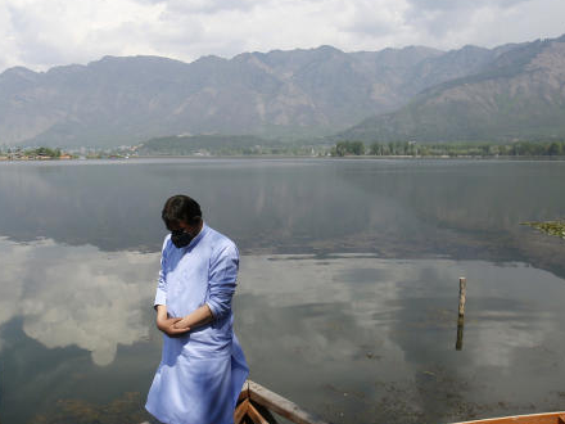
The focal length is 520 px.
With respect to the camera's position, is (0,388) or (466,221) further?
(466,221)

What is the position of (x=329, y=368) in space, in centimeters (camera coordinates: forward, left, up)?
(1652, -136, -493)

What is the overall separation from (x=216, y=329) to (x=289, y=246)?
109ft

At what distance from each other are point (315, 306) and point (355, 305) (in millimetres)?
1837

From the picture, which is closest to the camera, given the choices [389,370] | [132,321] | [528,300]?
[389,370]

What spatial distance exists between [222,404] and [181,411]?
14.5 inches

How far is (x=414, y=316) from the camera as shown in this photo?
72.8ft

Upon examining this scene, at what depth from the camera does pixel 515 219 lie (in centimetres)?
5373

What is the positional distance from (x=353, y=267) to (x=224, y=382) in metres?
27.1

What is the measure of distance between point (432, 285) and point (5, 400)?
20663 millimetres

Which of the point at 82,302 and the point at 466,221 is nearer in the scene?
the point at 82,302

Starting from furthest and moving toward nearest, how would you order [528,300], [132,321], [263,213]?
[263,213]
[528,300]
[132,321]

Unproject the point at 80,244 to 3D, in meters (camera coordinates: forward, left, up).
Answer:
(36.36, 14.97, -2.44)

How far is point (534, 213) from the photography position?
58097 millimetres

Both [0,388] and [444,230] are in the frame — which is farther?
[444,230]

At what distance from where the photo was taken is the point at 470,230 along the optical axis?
4635cm

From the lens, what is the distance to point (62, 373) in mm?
15192

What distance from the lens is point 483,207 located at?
62649 millimetres

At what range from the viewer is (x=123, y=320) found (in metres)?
19.8

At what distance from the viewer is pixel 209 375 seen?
4.40 metres

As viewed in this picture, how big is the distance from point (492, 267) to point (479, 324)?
1161 cm

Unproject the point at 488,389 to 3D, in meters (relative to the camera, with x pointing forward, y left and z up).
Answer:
(15.82, -5.79, -5.17)

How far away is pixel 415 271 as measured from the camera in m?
30.6
